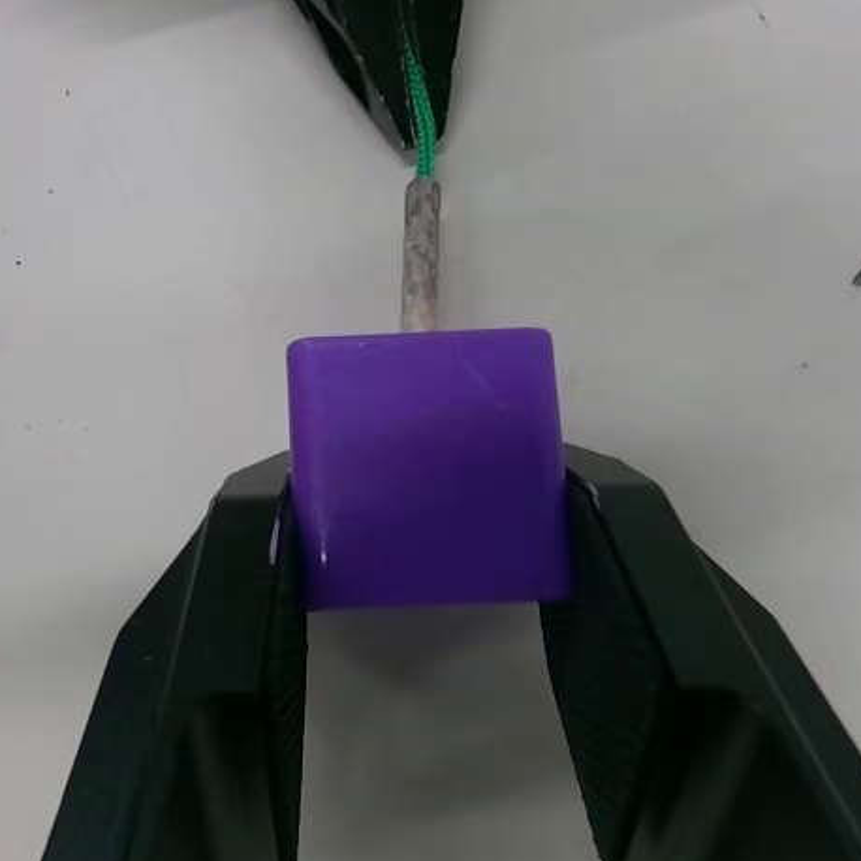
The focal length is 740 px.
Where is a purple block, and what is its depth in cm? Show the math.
Pixel: (433, 465)
Edge pixels: (291, 475), (562, 463)
Apparent size = √((562 − 291)² + (475 − 463)²) = 271 px
Real size ≈ 2.9 cm
Distance from the camera = focal length × real size ÷ apparent size = 740 × 2.9 ÷ 271 = 7.9 cm
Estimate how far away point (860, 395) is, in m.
0.101
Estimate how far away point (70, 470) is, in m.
0.106
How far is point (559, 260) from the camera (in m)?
0.107
